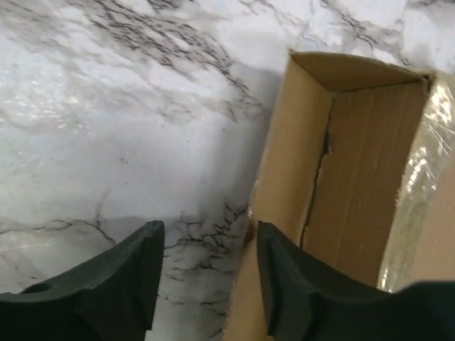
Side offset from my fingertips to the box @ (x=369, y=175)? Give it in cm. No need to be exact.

Right by 8 centimeters.

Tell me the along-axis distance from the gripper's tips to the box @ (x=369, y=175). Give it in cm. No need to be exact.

2 centimeters.

